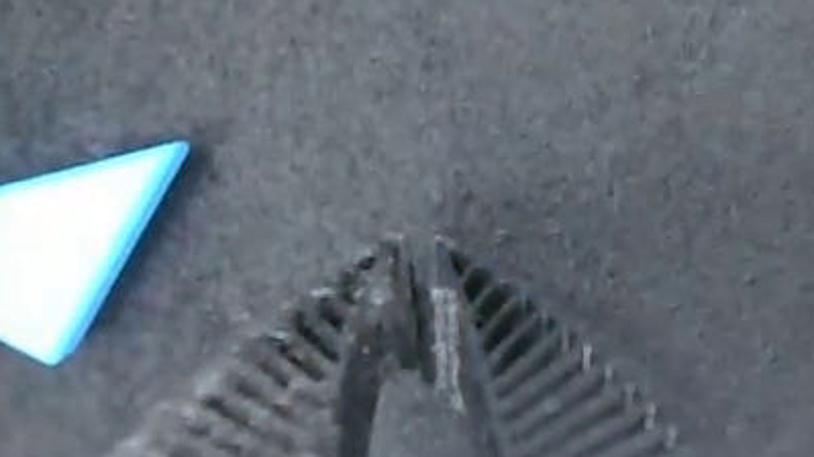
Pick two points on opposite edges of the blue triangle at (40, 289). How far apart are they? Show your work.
True size ≈ 2.5 cm
Opposite edges: (13, 181), (58, 361)
Size in pixels = √((58 - 13)² + (361 - 181)²) = 186 px
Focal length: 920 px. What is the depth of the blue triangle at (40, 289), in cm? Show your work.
Depth = focal length · true size / size in pixels = 920 · 2.5 / 186 = 12.4 cm
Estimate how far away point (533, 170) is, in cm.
13.2
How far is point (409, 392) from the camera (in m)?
0.13
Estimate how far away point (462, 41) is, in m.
0.13
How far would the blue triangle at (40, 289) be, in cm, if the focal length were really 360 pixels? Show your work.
Depth = focal length · true size / size in pixels = 360 · 2.5 / 186 = 4.8 cm
